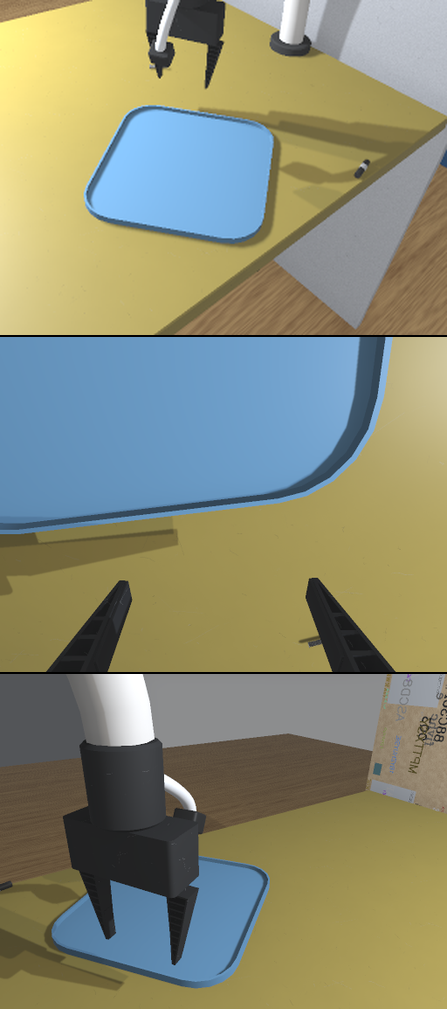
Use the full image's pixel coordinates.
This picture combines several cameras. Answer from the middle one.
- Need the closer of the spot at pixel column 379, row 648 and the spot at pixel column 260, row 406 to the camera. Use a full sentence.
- Of the spot at pixel column 379, row 648 and the spot at pixel column 260, row 406, the one in front from the camera's view is the spot at pixel column 260, row 406.
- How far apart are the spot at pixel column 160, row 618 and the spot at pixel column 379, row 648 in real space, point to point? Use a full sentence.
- The segment joining the spot at pixel column 160, row 618 and the spot at pixel column 379, row 648 has a length of 0.188 metres.
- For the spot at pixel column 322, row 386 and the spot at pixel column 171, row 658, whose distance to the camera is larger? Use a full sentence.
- Of the spot at pixel column 322, row 386 and the spot at pixel column 171, row 658, the more remote from the camera is the spot at pixel column 171, row 658.
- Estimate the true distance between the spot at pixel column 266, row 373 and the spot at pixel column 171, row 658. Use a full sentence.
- A string stretched from the spot at pixel column 266, row 373 to the spot at pixel column 171, row 658 would measure 0.234 metres.
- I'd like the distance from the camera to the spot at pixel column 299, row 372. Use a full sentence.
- The spot at pixel column 299, row 372 has a depth from the camera of 0.131 metres.
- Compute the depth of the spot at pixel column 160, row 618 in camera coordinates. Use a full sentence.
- In camera coordinates, the spot at pixel column 160, row 618 has a depth of 0.217 metres.
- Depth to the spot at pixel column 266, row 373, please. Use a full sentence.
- The distance from the camera to the spot at pixel column 266, row 373 comes out to 0.131 metres.
